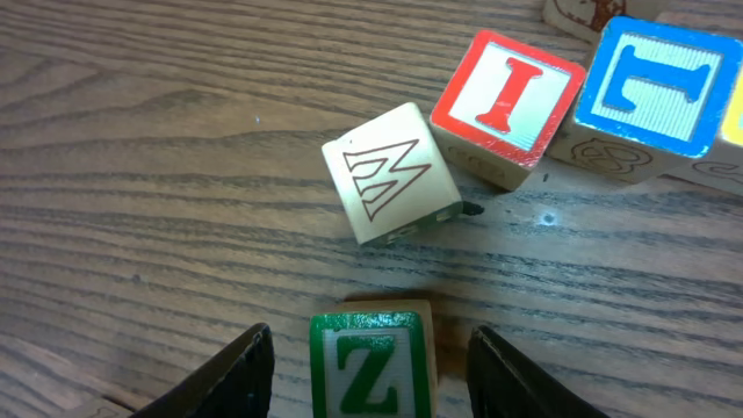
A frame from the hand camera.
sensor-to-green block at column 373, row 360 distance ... 9.3 cm.
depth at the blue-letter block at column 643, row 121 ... 8.9 cm.
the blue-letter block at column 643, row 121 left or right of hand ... Right.
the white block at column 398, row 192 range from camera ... 9.8 cm.
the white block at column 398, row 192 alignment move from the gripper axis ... Right by 0.8 cm and up by 3.4 cm.
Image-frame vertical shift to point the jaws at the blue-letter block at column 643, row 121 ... Up.
